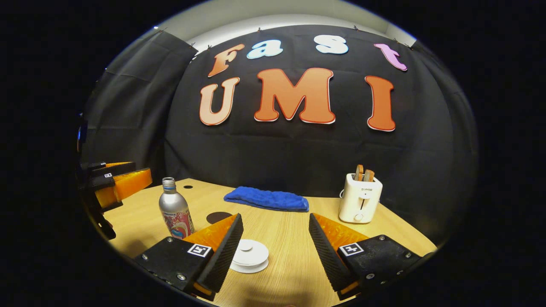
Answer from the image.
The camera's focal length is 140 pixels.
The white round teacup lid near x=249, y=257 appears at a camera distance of 17.6 cm.
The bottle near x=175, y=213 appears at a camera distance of 17.1 cm.
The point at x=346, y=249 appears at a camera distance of 6.1 cm.
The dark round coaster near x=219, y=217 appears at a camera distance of 37.7 cm.
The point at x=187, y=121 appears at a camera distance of 68.0 cm.
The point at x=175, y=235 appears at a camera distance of 17.0 cm.
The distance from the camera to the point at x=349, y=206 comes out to 34.5 cm.
